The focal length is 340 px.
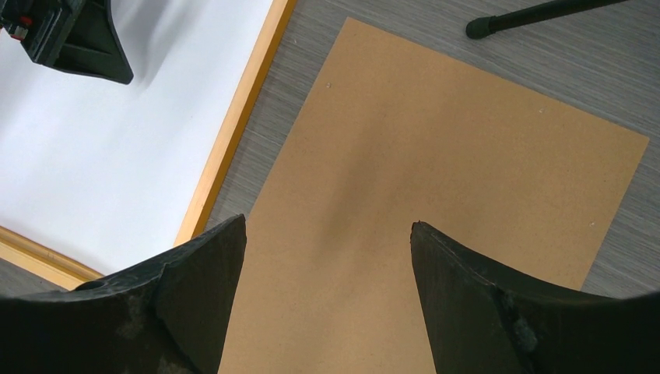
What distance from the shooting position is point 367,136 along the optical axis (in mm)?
331

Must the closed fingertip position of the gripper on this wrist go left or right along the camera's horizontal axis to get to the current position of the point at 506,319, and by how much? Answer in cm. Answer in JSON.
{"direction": "right", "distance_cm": 3.9}

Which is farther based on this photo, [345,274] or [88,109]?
[88,109]

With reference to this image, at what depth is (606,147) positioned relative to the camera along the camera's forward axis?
30.5 cm

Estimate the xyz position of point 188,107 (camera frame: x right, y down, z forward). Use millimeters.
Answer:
(-152, -85, 356)

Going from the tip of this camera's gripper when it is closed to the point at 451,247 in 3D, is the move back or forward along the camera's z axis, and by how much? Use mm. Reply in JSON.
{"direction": "back", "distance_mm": 42}

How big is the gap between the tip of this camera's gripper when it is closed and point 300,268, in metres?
0.192

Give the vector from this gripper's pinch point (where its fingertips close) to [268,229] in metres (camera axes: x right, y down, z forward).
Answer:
(-0.061, 0.024, 0.186)

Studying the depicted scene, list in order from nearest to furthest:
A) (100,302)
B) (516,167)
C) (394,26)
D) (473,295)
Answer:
(100,302), (473,295), (516,167), (394,26)

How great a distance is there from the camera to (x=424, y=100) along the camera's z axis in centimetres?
32.8

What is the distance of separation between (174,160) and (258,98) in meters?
0.110

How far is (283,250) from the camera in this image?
0.332 meters

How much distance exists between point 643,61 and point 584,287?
21.5 cm

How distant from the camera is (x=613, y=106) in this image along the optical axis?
30.8 cm

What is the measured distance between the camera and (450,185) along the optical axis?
12.52 inches

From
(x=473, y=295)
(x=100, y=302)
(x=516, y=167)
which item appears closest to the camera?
(x=100, y=302)

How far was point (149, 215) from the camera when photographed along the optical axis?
1.155 ft

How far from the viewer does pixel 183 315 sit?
9.0 centimetres

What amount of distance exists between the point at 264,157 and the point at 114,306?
0.947 ft

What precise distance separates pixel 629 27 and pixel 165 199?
48.2 cm

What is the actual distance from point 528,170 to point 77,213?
46.5cm

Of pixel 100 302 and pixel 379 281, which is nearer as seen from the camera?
pixel 100 302

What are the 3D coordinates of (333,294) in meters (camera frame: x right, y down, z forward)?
(0.001, 0.102, 0.323)

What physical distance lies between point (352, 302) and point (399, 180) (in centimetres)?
12.5

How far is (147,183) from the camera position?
355 mm

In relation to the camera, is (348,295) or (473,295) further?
(348,295)

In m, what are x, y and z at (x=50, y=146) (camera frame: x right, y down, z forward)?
(-0.315, -0.046, 0.373)
